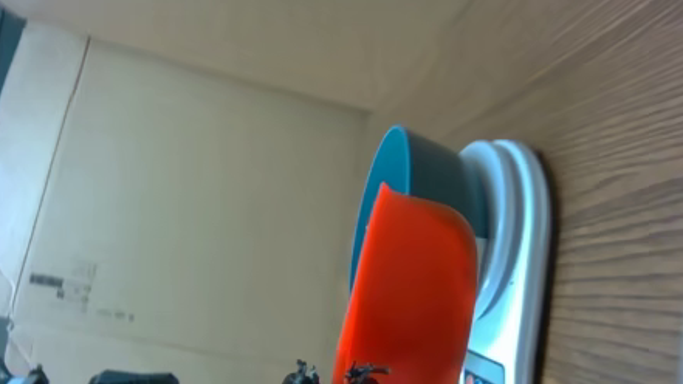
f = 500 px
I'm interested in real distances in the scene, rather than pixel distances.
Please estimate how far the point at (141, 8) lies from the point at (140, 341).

27.6 inches.

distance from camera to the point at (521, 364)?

11.9 inches.

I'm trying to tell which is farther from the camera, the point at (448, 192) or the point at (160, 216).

The point at (160, 216).

